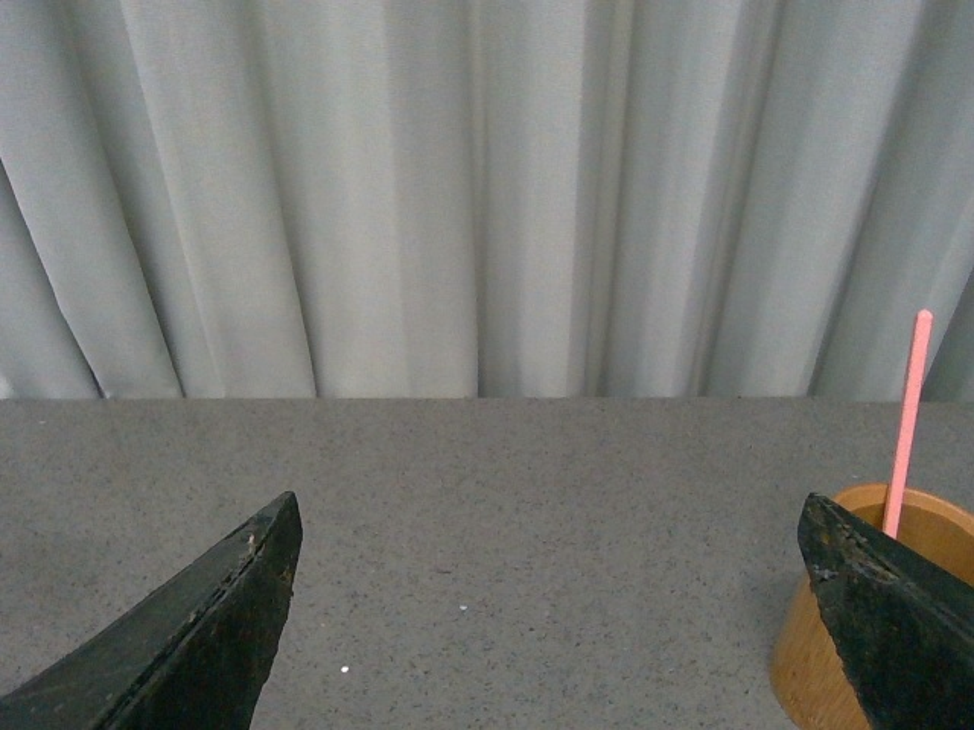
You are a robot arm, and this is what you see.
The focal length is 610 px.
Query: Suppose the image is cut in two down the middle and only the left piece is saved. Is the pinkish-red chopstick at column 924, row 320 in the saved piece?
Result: No.
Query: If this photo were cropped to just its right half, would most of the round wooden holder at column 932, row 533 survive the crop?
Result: Yes.
